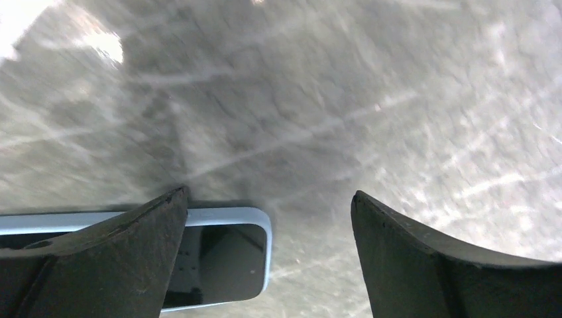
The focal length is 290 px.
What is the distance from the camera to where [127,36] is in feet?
0.35

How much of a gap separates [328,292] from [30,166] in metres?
0.21

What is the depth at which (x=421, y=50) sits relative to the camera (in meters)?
0.13

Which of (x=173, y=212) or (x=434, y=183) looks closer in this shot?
(x=173, y=212)

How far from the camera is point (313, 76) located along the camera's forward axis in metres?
0.13

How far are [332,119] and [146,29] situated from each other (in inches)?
3.52

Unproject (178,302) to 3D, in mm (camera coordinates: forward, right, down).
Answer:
(179, -64, 89)

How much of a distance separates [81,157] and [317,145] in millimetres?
112

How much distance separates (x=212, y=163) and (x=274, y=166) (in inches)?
1.27

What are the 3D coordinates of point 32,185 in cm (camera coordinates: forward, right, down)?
(13.3, -11.6, 1.1)

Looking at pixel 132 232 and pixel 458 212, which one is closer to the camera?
pixel 132 232

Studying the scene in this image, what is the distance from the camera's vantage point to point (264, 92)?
129 mm

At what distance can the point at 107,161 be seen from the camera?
5.25 inches

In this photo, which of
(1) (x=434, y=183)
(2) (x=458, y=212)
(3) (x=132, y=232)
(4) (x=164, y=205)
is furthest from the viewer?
(2) (x=458, y=212)

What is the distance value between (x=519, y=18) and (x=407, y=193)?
0.345 feet

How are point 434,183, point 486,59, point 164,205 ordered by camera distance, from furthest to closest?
point 434,183, point 486,59, point 164,205

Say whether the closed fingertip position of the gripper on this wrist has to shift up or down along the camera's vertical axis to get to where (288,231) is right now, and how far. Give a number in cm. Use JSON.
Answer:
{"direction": "down", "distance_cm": 2.7}

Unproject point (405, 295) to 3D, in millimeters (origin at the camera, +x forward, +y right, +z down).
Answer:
(83, 37, 39)

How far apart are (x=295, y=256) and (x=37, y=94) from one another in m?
0.16

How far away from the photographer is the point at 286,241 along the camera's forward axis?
18.7cm

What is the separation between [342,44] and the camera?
0.405 feet

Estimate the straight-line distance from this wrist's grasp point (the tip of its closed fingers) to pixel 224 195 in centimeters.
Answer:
2.6

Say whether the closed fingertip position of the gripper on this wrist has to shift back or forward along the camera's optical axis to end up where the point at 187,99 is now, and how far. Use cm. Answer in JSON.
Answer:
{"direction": "back", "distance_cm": 2.5}

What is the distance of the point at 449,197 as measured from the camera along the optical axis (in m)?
0.19

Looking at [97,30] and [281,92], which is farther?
[281,92]

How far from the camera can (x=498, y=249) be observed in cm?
24.3

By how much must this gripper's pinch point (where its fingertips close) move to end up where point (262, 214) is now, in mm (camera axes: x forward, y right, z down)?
(13, -4, 13)
